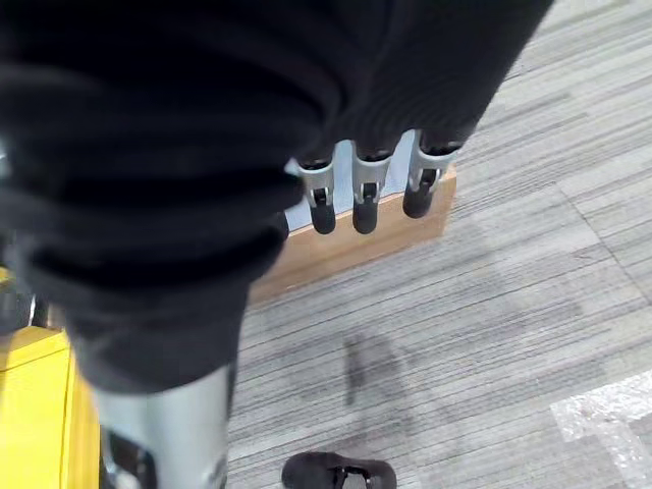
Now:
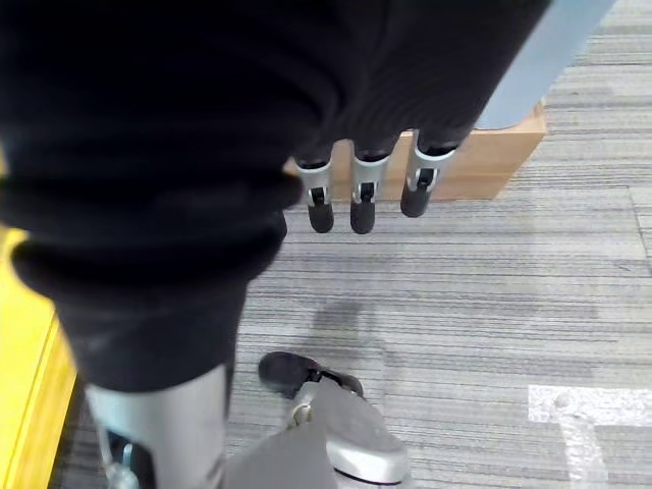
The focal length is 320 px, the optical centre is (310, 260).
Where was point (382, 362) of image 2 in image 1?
[403, 433]
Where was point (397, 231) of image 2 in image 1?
[370, 292]
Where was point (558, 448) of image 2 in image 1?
[605, 461]
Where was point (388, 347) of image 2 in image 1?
[403, 415]
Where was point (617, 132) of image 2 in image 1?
[525, 139]
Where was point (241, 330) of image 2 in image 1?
[254, 450]
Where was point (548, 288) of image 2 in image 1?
[526, 300]
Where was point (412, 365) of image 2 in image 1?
[432, 425]
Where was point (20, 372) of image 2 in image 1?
out of view
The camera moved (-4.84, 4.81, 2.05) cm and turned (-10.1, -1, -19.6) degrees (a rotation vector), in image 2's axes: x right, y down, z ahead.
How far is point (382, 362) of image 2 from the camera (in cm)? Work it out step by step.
Same point in image 1: (403, 433)
Lens distortion: small
Corrected for the turn = (403, 433) rotated by (10.1, 1, 19.6) degrees = (352, 387)
Parallax in x = 352 - 382 = -30 px
Pixels from centre = 352 - 310 = 42 px
Depth = (focal length * move right - pixels from centre * move ahead) / parallax = (320 * (-4.84) - 42 * 2.05) / (-30) = (-1548.8 - 86.1) / (-30) = -1634.9 / (-30) = 54.5 cm
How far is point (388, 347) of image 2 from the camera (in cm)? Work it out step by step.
Same point in image 1: (403, 415)
Lens distortion: small
Corrected for the turn = (403, 415) rotated by (10.1, 1, 19.6) degrees = (358, 373)
Parallax in x = 358 - 388 = -30 px
Pixels from centre = 358 - 310 = 48 px
Depth = (focal length * move right - pixels from centre * move ahead) / parallax = (320 * (-4.84) - 48 * 2.05) / (-30) = (-1548.8 - 98.4) / (-30) = -1647.2 / (-30) = 54.9 cm
